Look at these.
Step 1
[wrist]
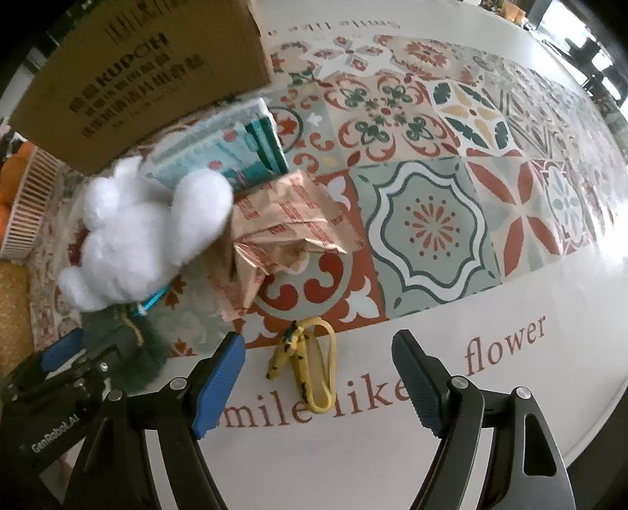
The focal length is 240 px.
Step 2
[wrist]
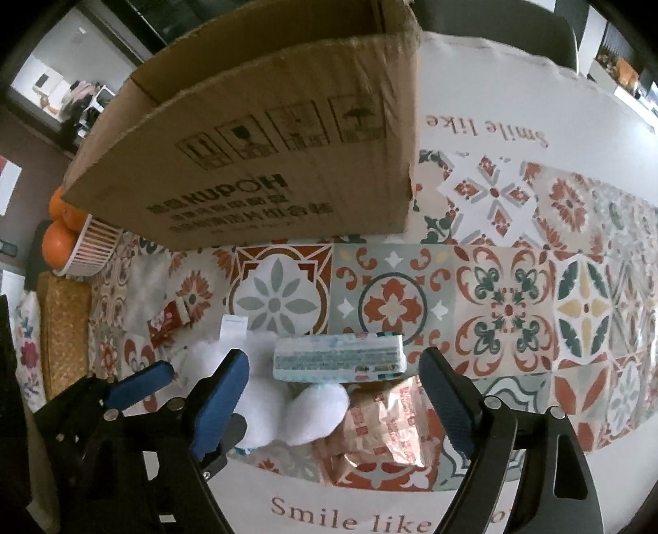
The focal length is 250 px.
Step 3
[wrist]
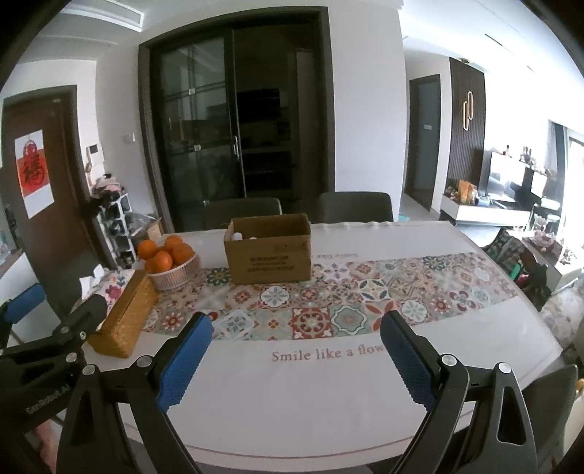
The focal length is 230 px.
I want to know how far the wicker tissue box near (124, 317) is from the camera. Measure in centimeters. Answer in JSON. {"value_cm": 42.4}
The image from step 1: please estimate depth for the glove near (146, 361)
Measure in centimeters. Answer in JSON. {"value_cm": 13.3}
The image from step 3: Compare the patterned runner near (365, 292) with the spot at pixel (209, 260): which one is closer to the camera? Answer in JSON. {"value": "patterned runner near (365, 292)"}
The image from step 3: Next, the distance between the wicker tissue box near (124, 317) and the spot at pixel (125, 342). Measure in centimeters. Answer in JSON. {"value_cm": 6.3}
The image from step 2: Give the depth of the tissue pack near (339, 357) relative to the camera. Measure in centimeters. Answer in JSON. {"value_cm": 12.8}
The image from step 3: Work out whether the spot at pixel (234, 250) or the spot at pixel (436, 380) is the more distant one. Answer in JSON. {"value": "spot at pixel (234, 250)"}
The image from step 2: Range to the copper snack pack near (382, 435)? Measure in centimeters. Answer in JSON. {"value_cm": 13.6}
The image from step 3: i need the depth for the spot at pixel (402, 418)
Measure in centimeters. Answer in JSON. {"value_cm": 29.4}
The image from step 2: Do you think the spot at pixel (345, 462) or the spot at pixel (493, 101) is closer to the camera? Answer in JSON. {"value": "spot at pixel (345, 462)"}
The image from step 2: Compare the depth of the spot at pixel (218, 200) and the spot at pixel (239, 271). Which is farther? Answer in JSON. {"value": "spot at pixel (239, 271)"}
